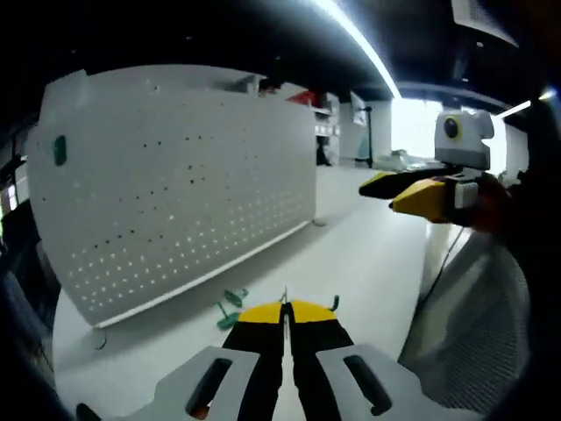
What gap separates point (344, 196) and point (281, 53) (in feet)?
10.279

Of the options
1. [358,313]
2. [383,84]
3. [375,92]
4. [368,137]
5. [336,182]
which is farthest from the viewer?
[375,92]

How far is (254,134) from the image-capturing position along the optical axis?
0.376 meters

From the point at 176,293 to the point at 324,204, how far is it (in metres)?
0.648

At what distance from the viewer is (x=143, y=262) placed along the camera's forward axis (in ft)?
0.824

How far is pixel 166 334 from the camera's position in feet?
0.703

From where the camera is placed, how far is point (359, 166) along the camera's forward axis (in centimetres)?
208.6

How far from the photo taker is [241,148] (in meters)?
0.361

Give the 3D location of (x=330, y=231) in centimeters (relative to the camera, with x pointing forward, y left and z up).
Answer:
(54.6, -14.3, -5.3)

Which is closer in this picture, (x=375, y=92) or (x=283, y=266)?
(x=283, y=266)

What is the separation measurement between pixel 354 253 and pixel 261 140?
0.346 metres

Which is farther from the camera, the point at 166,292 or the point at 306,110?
the point at 306,110

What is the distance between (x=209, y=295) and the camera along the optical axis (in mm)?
316

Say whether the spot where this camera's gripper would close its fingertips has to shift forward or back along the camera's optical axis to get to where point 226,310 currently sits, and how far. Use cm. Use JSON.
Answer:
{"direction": "forward", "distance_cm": 15.9}

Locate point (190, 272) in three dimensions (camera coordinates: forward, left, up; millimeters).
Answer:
(330, 186, -116)

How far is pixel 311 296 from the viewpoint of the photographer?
31.1 centimetres

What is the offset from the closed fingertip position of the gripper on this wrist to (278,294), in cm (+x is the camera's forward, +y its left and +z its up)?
(19.7, 0.6, -9.6)

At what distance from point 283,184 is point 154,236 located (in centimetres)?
33.2

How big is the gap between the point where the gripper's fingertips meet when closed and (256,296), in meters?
0.224

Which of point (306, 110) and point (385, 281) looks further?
point (306, 110)

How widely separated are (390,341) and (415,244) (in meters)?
0.336

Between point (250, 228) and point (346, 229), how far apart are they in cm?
30.1

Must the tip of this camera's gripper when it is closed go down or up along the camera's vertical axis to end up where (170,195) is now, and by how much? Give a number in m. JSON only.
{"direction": "up", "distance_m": 0.083}

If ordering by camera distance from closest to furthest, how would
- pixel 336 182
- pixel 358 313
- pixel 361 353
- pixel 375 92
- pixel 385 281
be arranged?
1. pixel 361 353
2. pixel 358 313
3. pixel 385 281
4. pixel 336 182
5. pixel 375 92

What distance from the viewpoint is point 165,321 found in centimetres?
24.0

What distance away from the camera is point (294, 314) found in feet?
0.287

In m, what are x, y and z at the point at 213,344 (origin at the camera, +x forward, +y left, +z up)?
(0.214, 0.104, -0.193)
